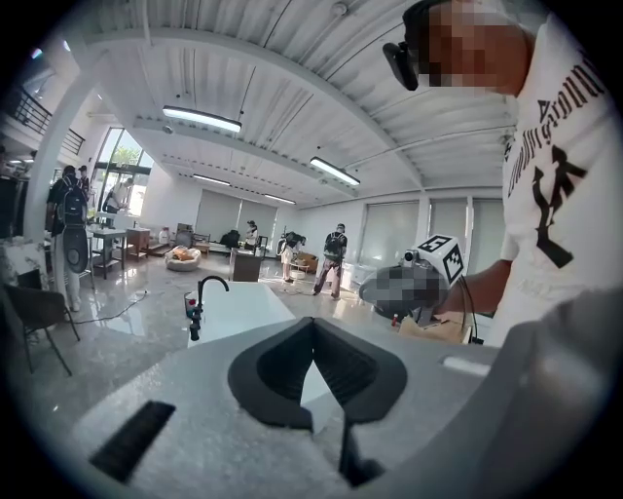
* **distance from camera to point <257, 304> (m):** 1.29
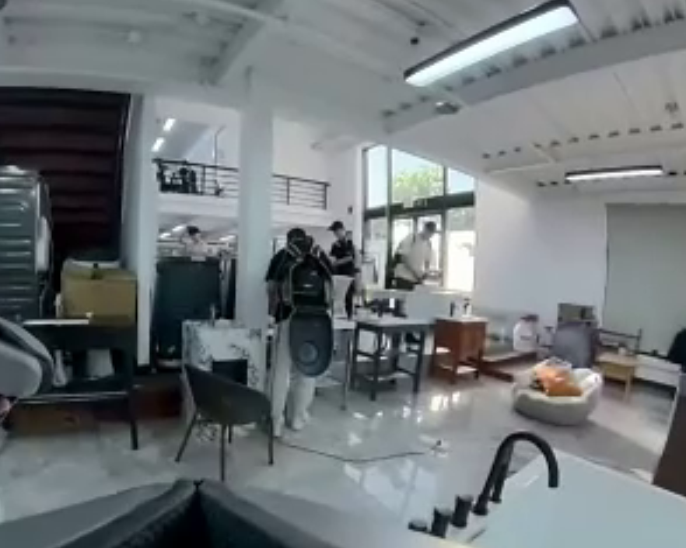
* **distance from camera to point <229, 467> (m):** 1.95
